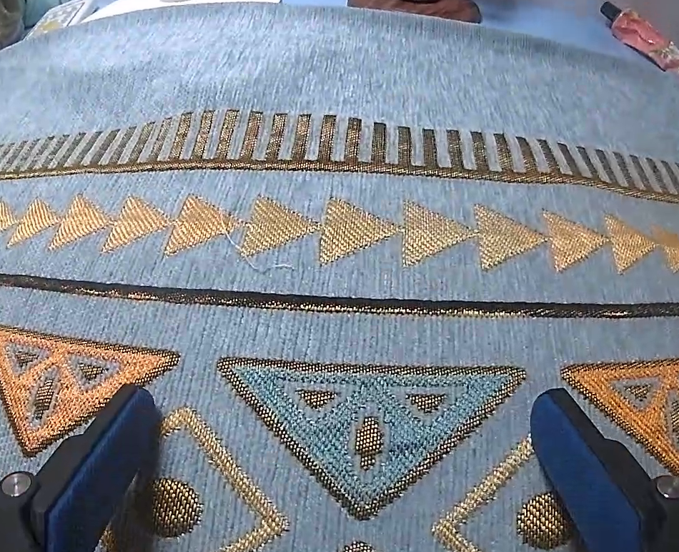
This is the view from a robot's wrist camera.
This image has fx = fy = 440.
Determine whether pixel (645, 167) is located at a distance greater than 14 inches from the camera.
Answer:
no
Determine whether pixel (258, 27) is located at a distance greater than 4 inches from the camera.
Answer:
yes
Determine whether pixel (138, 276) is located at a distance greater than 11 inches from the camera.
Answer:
no
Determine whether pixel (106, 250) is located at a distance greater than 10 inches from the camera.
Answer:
no
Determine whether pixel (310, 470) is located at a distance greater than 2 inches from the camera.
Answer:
yes
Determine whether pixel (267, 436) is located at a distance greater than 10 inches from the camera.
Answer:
no
